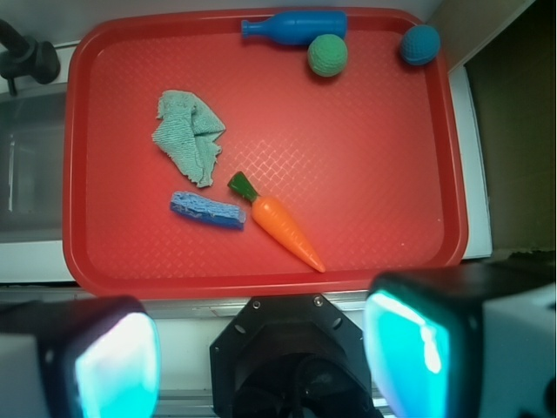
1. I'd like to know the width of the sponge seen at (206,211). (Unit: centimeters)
2.3cm
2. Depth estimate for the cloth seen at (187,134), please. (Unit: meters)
0.278m
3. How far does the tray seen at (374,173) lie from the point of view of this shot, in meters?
0.292m
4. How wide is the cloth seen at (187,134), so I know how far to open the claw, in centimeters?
6.2cm
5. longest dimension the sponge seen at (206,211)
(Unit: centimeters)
7.3cm
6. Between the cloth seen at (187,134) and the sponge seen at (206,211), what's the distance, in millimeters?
78mm
